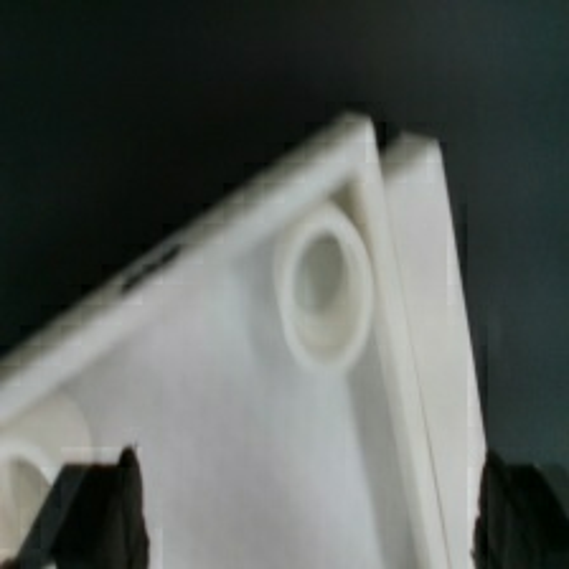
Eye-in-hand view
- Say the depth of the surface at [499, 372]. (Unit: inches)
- 7.2 in, roughly.
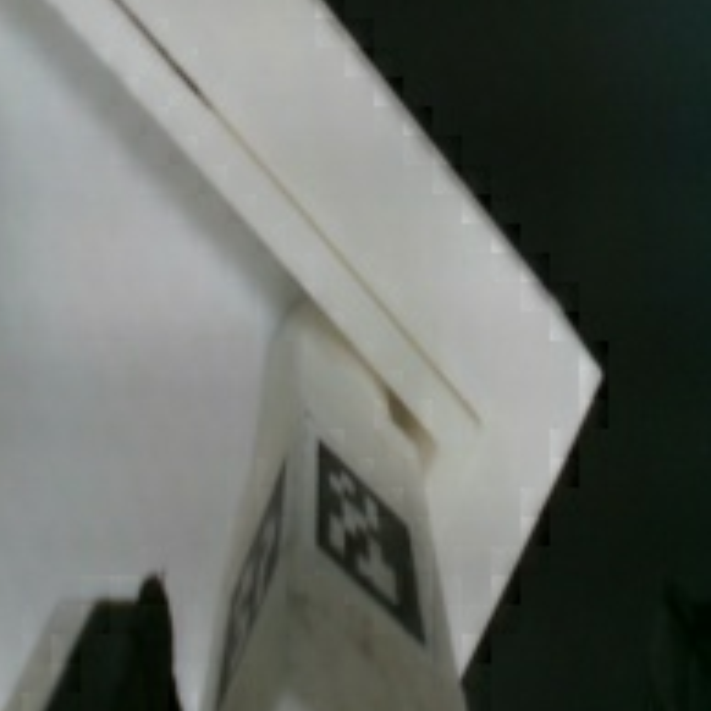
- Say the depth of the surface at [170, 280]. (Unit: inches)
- 5.9 in, roughly.
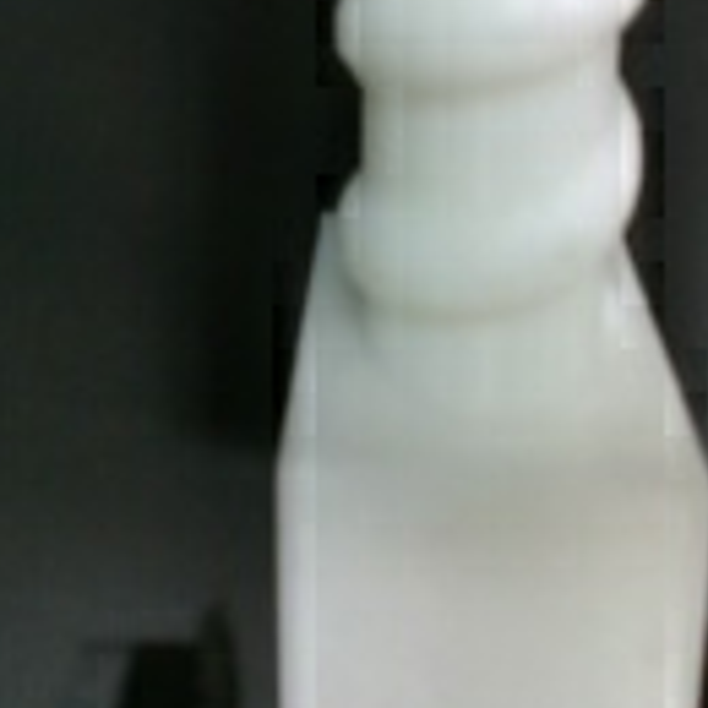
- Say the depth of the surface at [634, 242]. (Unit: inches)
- 3.4 in, roughly.
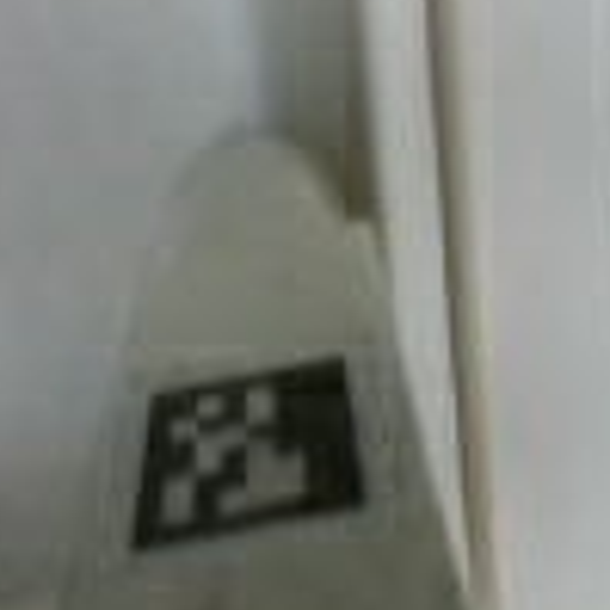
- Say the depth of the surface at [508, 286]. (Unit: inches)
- 5.1 in, roughly.
